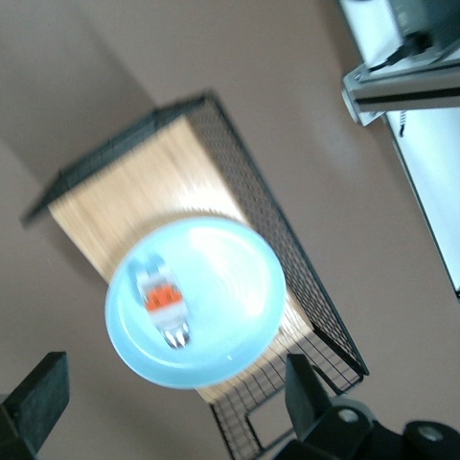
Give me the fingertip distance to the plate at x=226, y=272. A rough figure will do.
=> 23 cm
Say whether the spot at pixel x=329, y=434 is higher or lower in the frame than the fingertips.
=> lower
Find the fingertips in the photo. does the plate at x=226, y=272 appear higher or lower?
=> higher
